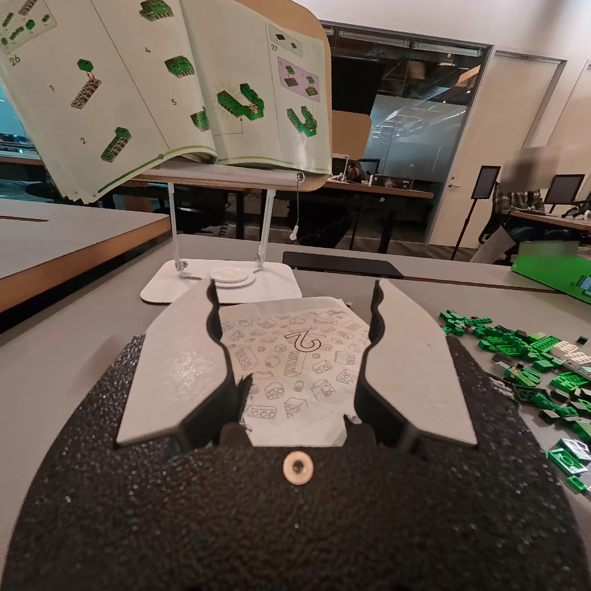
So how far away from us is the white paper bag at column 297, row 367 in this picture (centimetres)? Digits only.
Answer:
21
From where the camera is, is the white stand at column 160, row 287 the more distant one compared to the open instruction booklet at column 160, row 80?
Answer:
Yes.
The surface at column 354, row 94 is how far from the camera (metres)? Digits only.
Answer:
1.34
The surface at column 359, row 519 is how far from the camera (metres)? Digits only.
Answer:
0.04
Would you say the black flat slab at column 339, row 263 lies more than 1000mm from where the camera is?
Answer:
No.
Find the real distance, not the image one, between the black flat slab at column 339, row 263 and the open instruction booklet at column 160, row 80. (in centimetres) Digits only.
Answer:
41
